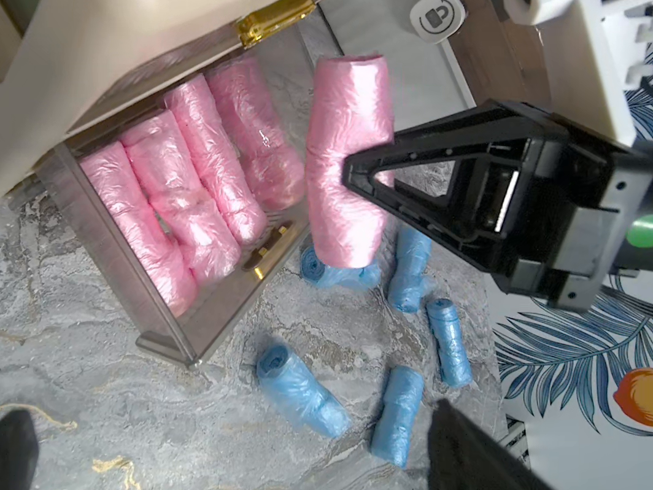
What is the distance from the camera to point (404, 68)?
0.534 m

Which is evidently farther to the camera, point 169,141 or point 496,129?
point 169,141

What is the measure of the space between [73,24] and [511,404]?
3.140ft

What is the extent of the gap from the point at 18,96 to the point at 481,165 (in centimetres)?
20.0

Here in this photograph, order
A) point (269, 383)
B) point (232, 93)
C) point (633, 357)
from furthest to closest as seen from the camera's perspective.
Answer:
point (633, 357)
point (269, 383)
point (232, 93)

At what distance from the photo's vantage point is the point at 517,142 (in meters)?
0.203

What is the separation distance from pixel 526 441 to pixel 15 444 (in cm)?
94.6

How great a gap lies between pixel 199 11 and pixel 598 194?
7.21 inches

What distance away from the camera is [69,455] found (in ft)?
0.897

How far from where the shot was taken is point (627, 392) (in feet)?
2.599

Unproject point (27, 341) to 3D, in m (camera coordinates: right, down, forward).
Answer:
(-0.206, 0.064, 0.254)

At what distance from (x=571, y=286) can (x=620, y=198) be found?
4.2cm

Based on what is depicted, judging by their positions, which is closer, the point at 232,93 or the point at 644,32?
the point at 644,32

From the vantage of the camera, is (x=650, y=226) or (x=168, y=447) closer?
(x=650, y=226)

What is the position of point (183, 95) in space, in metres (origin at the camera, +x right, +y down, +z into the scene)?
(-0.093, -0.092, 0.248)

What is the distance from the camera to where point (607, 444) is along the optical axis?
814mm

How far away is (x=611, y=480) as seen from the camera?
81.5 centimetres

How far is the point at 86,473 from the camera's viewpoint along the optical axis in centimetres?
28.3

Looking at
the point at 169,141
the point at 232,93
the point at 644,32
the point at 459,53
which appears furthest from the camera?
the point at 459,53

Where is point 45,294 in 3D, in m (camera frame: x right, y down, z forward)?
(-0.201, 0.034, 0.264)

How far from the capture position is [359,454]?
51.8 cm

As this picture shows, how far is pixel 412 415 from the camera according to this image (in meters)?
0.548

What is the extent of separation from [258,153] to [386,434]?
36.1 cm
